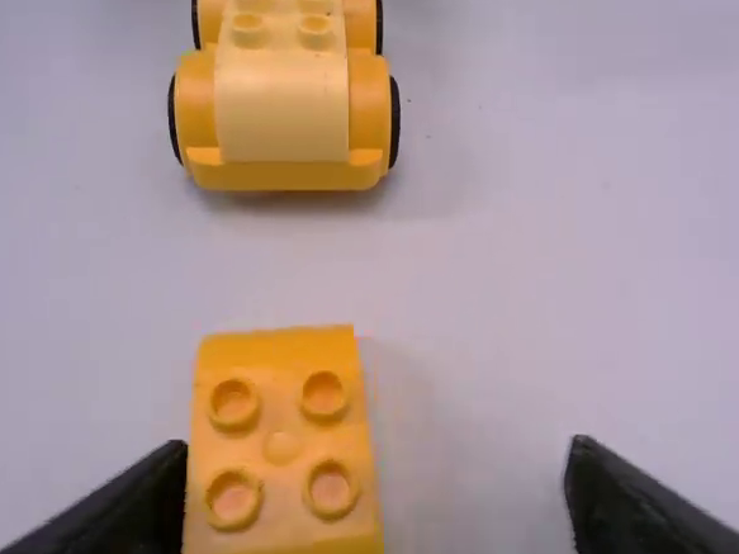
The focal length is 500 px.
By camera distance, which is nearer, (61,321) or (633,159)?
(61,321)

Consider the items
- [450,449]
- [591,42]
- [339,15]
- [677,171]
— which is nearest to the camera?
[450,449]

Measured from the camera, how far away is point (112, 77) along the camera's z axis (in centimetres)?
17.6

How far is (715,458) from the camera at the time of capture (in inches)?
4.49

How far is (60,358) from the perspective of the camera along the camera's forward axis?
11.6 centimetres

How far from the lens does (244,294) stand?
13.0 centimetres

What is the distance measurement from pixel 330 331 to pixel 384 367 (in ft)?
0.087

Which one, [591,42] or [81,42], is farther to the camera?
[591,42]

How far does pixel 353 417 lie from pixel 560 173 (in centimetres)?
11.9

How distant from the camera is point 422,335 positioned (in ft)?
0.416

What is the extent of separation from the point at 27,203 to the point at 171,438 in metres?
0.085

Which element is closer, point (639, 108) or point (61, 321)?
point (61, 321)

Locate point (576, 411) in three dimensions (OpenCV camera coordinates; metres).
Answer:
(0.050, 0.032, 0.118)

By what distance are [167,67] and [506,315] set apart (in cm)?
14.8

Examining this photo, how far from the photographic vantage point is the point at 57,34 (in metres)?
0.188

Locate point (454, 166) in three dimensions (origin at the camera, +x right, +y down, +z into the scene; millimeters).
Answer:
(28, -36, 163)

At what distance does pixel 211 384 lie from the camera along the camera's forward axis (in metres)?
0.087

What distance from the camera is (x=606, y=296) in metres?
0.138

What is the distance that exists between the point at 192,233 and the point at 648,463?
0.424ft

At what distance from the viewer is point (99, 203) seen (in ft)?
0.470

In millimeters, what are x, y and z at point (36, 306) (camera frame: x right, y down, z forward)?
(-83, 7, 123)

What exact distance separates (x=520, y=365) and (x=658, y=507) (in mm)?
60

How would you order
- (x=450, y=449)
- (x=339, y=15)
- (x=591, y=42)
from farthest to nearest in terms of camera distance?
(x=591, y=42), (x=339, y=15), (x=450, y=449)
